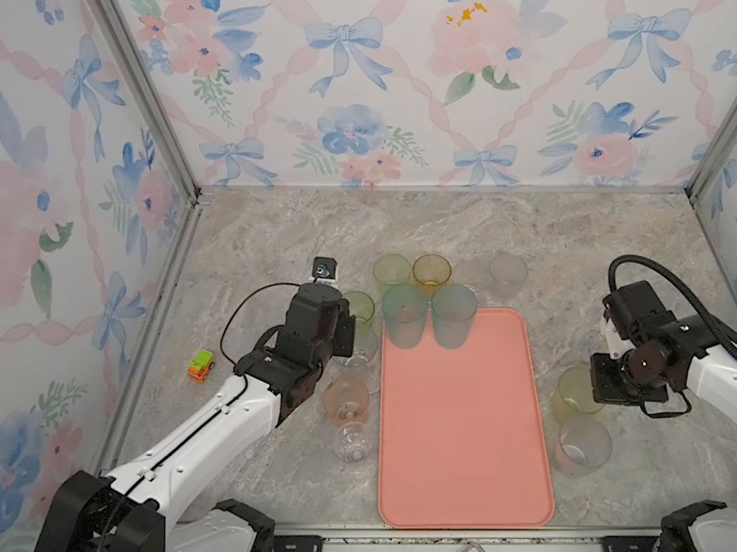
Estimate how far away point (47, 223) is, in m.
0.783
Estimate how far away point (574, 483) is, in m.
0.832
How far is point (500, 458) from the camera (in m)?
0.845
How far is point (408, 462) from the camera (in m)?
0.845
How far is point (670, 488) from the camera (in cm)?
82.9
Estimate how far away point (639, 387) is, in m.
0.703
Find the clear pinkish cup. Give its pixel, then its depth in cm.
(582, 447), 85.4 cm
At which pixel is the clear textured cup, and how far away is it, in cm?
(510, 269), 100.9 cm
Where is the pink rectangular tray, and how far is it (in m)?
(460, 444), 0.860 m
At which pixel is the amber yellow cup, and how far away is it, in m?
(439, 268), 1.037 m
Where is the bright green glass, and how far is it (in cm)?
(361, 303), 96.5 cm
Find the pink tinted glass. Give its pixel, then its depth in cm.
(346, 402), 90.7 cm
